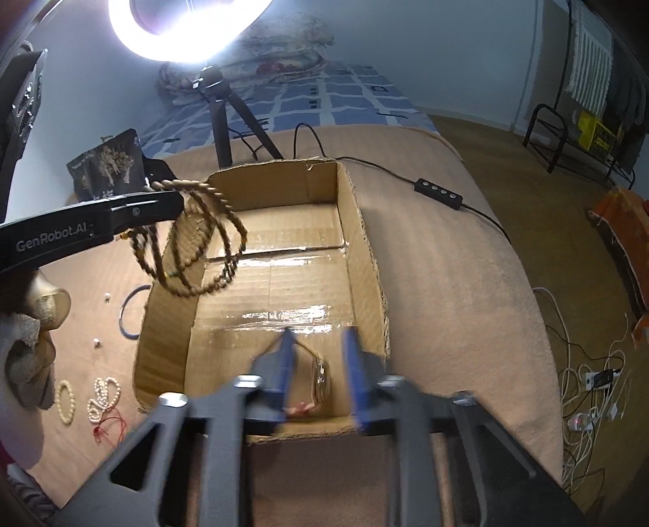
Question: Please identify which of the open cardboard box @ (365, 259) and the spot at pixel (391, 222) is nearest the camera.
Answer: the open cardboard box @ (365, 259)

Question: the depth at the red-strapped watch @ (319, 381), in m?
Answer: around 0.180 m

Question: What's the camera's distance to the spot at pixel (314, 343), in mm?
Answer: around 201 mm

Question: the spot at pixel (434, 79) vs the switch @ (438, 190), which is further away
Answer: the spot at pixel (434, 79)

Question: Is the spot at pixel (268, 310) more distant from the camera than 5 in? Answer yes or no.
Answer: yes

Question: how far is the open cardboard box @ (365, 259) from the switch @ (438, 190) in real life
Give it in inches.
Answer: around 7.7 in

